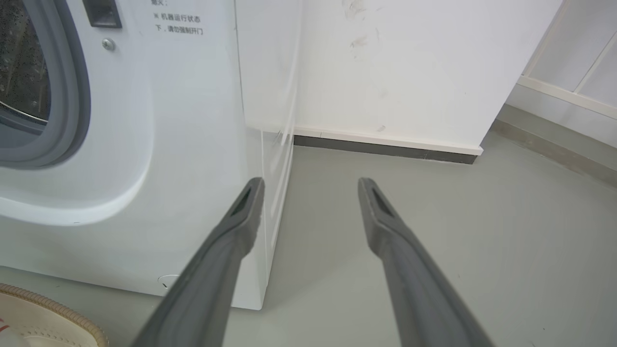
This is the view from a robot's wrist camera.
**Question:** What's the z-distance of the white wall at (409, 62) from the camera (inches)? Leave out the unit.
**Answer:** 27.3

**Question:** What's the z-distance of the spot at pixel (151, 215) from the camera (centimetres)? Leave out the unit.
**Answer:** 26.8

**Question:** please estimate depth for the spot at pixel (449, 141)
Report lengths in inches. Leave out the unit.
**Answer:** 32.9

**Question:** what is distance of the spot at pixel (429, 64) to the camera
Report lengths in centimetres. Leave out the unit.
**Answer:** 69.0

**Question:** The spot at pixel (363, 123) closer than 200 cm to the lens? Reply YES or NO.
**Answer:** YES

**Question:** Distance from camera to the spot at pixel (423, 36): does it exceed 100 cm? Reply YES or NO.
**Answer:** NO

